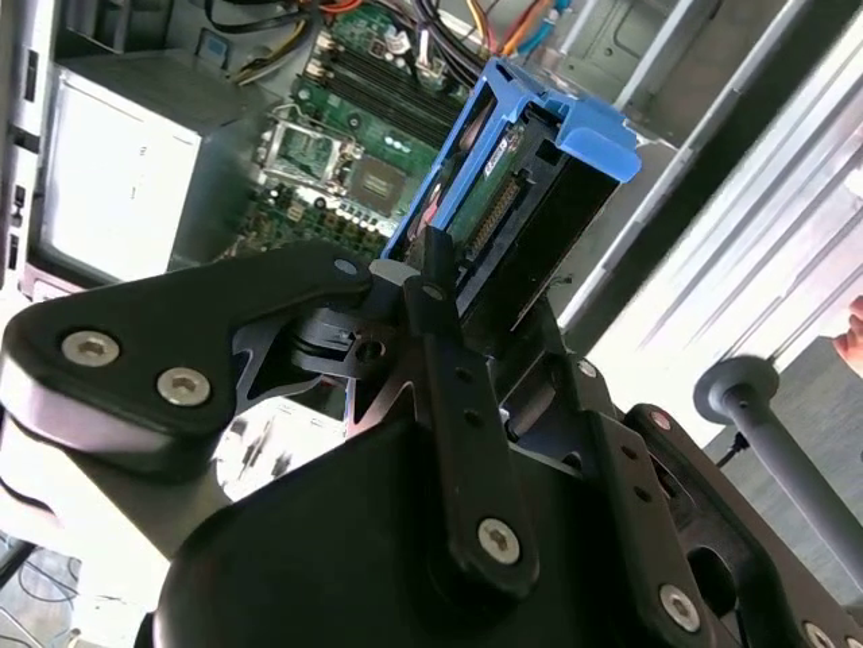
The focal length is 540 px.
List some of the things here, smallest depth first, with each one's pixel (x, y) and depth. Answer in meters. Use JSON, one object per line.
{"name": "green motherboard", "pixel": [364, 122], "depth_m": 0.419}
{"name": "gray metal post", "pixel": [738, 392], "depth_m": 0.519}

